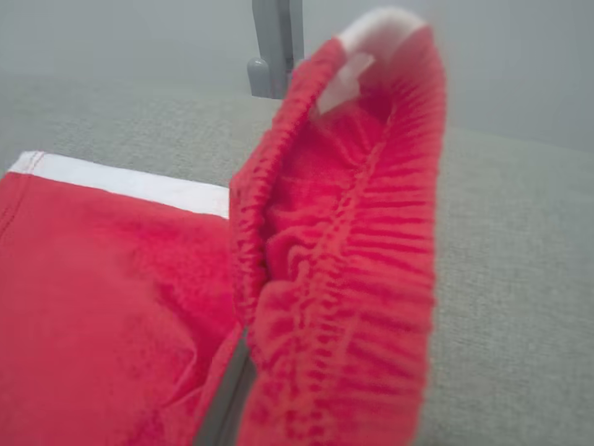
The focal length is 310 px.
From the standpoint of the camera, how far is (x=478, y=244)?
0.186 meters

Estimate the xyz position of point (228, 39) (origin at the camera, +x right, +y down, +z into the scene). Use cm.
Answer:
(-10.6, -28.2, 46.0)

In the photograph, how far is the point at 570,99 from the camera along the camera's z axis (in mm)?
376

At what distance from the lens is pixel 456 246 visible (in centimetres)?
18.4

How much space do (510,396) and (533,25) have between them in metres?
0.392

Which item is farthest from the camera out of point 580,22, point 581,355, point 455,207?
point 580,22

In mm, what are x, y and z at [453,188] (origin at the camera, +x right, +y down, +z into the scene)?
(109, -24, 214)

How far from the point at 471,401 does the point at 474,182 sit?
5.67 inches

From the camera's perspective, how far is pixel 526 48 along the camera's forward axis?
13.79 inches

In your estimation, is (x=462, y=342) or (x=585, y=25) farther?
(x=585, y=25)

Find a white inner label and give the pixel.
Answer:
(344, 85)

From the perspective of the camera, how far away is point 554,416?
0.430 feet

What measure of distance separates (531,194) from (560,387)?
127mm

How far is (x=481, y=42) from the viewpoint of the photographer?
361 millimetres

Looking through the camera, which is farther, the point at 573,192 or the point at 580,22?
the point at 580,22

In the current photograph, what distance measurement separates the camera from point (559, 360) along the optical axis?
145mm

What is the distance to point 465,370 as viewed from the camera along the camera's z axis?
0.143m

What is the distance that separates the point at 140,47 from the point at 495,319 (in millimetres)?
622
